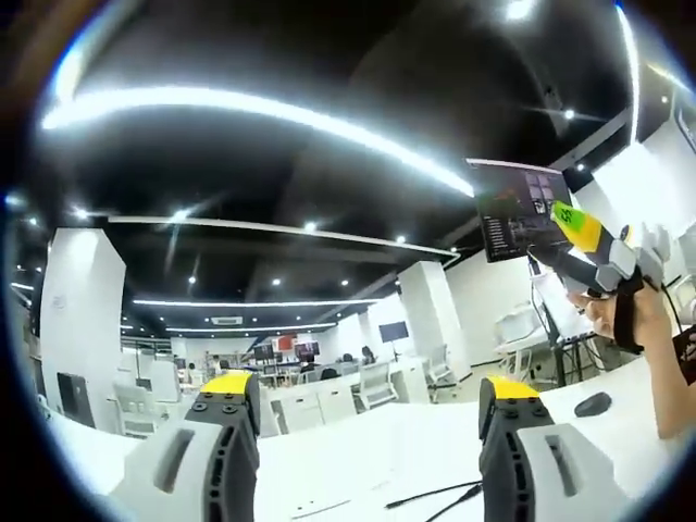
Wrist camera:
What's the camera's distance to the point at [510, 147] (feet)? 7.3 feet
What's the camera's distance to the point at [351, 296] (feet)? 18.9 feet
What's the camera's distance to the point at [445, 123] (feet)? 6.2 feet
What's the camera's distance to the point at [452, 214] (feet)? 11.6 feet
